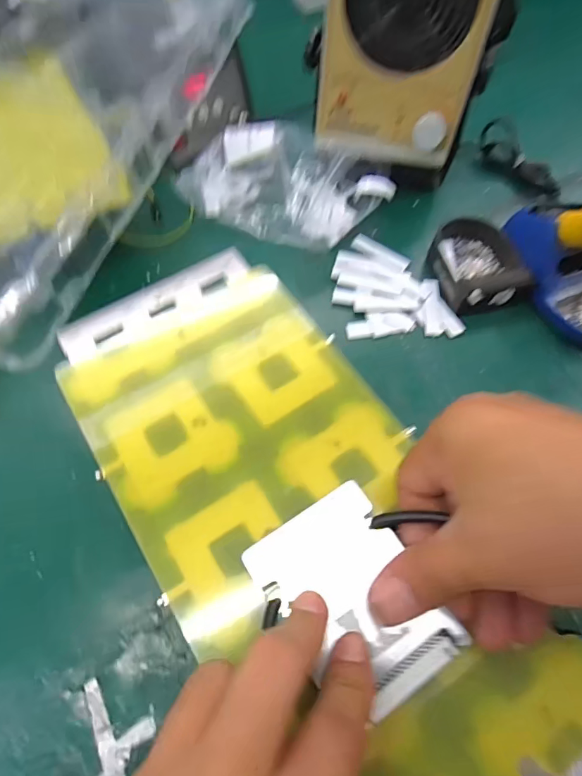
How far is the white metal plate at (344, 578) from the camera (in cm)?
19.2
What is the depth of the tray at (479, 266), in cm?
45.2
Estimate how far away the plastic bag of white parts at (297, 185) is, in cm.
48.9
